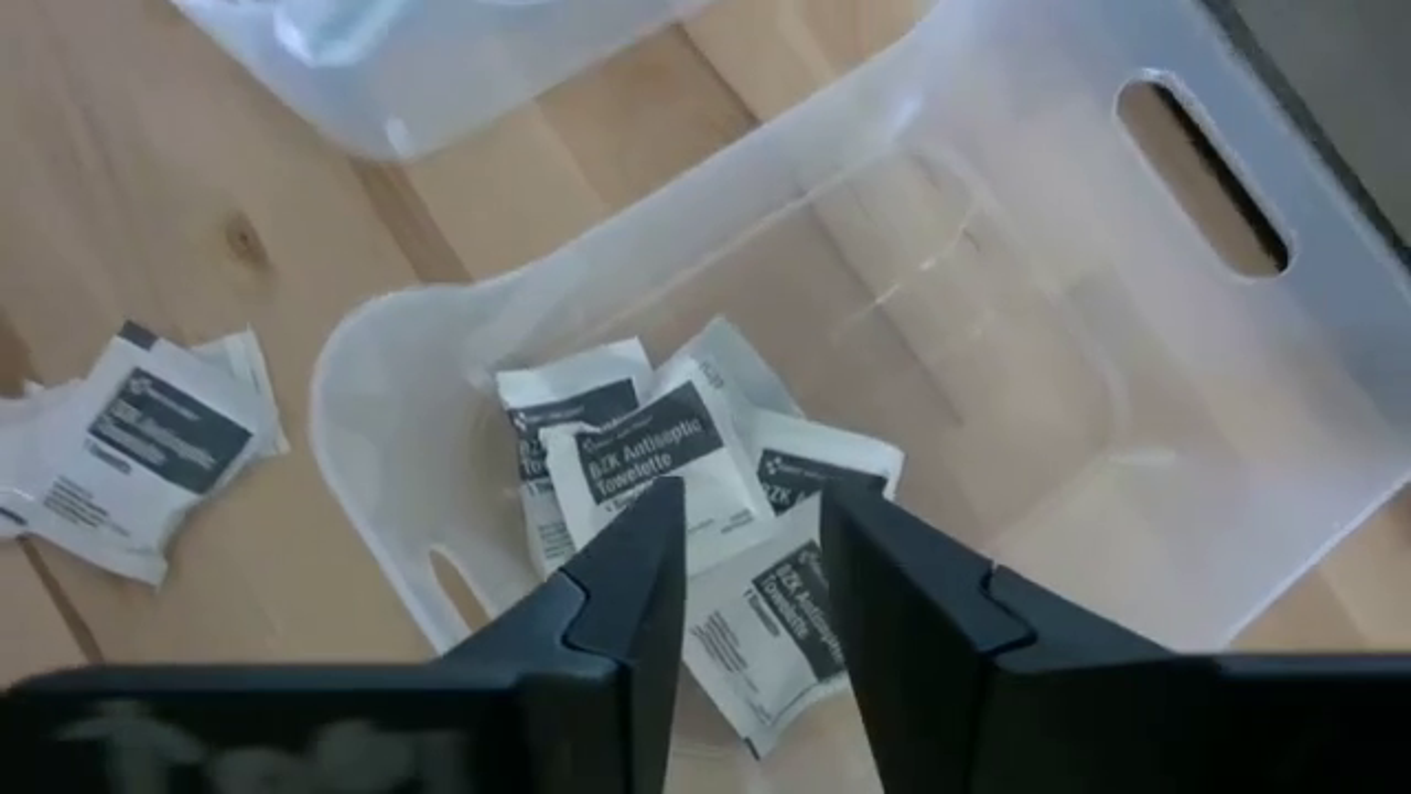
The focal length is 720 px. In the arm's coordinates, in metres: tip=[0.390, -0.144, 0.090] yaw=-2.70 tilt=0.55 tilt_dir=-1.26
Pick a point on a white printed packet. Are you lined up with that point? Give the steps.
White printed packet: at (155, 431)
Spot straight below the gripper: (718, 520)
Gap right in the image ≈ -0.148 m
Gap up in the image ≈ 0.022 m
Image right, in the arm's axes = (cos(yaw), sin(yaw)) = (cos(-2.70), sin(-2.70)) = (-0.904, -0.427)
Image up, in the arm's axes = (-sin(yaw), cos(yaw)) = (0.427, -0.904)
Move = gap right × image right + gap up × image up = -0.148 × (-0.904, -0.427) + 0.022 × (0.427, -0.904) = (0.143, 0.043) m
Target = tip + move = (0.390, -0.144) + (0.143, 0.043) = (0.533, -0.101) m
Distance to move = √(0.143² + 0.043²) = 0.149 m
Lined up (within 0.02 m)? 0.149 ≥ 0.02, so no
